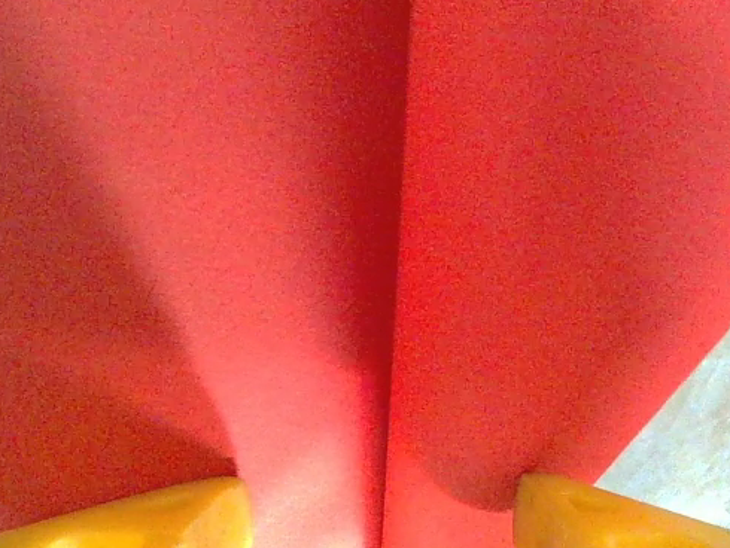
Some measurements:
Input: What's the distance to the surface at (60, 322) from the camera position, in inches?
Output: about 2.6in
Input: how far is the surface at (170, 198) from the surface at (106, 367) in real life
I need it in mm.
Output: about 22mm
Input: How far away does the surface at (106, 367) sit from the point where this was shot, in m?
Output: about 0.071m
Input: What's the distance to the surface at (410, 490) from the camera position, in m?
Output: about 0.106m
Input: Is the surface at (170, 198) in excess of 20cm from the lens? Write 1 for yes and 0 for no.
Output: 0
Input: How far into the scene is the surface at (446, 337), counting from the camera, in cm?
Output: about 9.4cm
